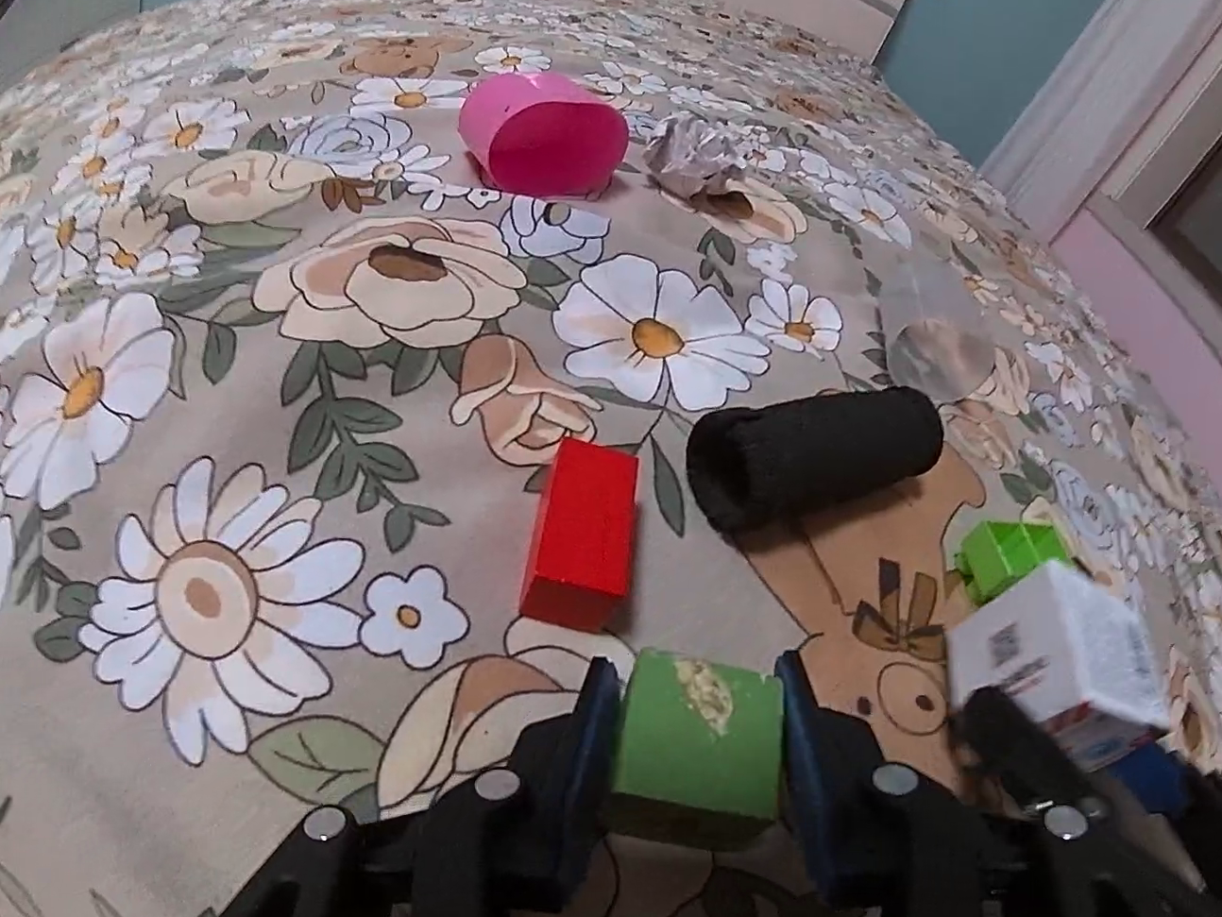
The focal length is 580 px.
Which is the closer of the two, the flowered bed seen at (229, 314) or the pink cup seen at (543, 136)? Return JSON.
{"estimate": "flowered bed"}
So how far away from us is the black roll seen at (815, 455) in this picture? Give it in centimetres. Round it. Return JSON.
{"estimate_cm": 15}
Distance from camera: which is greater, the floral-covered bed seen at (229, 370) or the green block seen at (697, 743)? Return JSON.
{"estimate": "floral-covered bed"}
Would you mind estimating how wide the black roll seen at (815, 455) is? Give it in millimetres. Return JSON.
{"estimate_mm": 32}
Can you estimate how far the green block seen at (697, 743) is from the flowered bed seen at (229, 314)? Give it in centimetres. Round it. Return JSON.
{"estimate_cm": 18}
